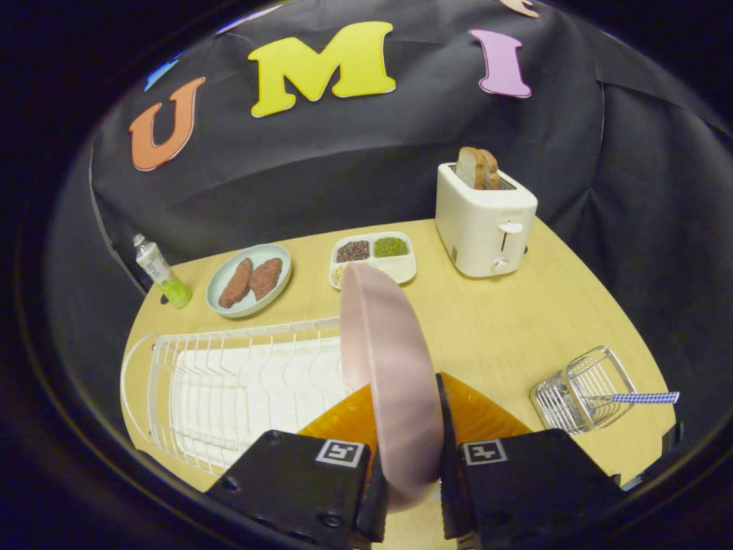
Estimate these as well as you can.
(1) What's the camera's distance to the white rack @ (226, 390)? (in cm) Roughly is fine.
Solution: Depth: 31 centimeters.
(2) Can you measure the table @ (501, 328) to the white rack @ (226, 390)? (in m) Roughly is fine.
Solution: ~0.46 meters
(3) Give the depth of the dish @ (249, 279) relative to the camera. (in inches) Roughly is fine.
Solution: I'd estimate 20 inches.
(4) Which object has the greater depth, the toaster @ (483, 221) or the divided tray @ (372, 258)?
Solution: Probably the divided tray.
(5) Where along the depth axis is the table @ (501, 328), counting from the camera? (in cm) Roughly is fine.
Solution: The camera is 33 centimeters from the table @ (501, 328).
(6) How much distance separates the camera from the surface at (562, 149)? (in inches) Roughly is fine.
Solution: Somewhere near 19 inches.
